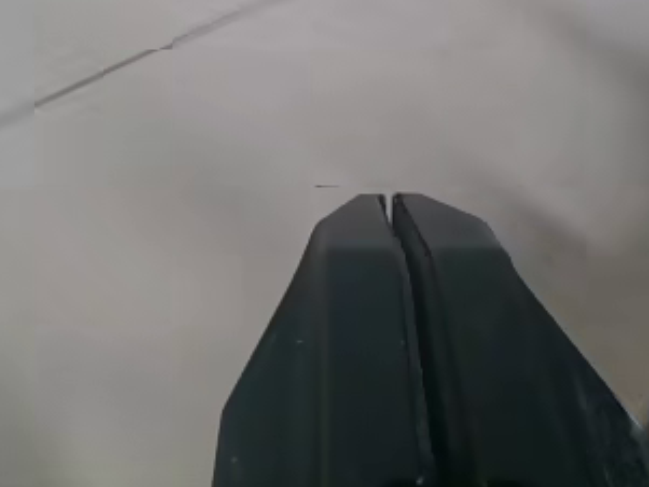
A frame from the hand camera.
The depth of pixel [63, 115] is 7.4 inches.
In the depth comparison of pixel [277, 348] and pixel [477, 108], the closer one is pixel [277, 348].
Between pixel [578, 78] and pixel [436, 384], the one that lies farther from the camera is pixel [578, 78].
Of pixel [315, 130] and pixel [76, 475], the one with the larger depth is pixel [315, 130].
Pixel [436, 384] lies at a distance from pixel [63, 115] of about 5.7 inches.
